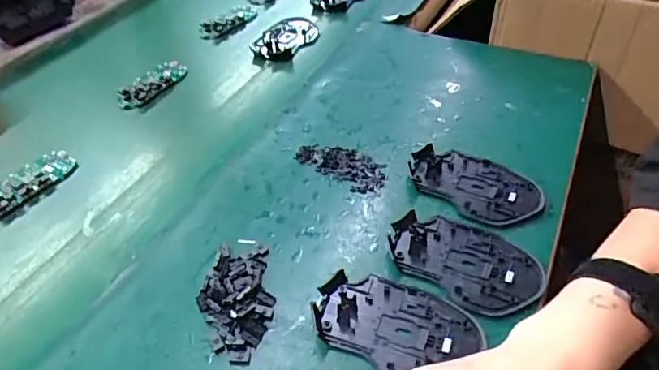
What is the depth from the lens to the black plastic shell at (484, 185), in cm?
43.5
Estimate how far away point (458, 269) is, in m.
0.373
